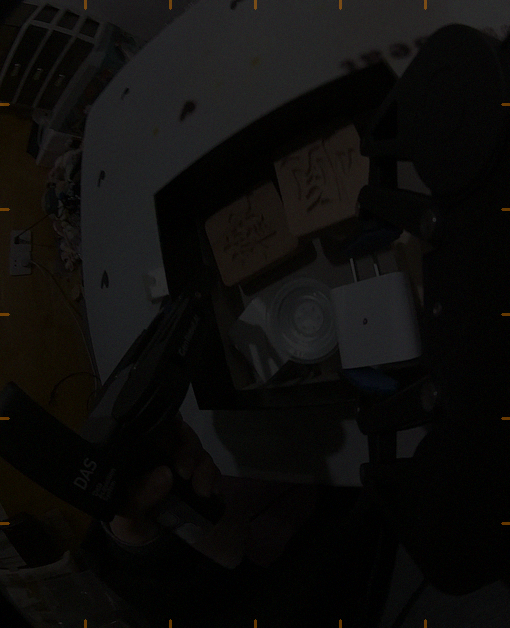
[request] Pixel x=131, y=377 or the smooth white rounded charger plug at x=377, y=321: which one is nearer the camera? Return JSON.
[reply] {"answer": "smooth white rounded charger plug at x=377, y=321"}
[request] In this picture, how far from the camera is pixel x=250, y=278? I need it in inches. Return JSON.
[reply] {"answer_in": 9.0}
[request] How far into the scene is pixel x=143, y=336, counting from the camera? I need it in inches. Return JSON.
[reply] {"answer_in": 7.8}
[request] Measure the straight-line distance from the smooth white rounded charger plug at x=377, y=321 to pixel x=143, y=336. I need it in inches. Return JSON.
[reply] {"answer_in": 6.3}
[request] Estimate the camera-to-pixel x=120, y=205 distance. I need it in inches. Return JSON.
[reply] {"answer_in": 14.0}
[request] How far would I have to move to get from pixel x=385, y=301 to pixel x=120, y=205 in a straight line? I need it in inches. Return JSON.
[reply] {"answer_in": 15.1}
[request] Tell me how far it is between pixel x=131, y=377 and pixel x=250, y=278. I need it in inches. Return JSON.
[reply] {"answer_in": 4.8}
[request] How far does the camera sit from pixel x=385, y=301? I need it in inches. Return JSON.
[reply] {"answer_in": 4.5}
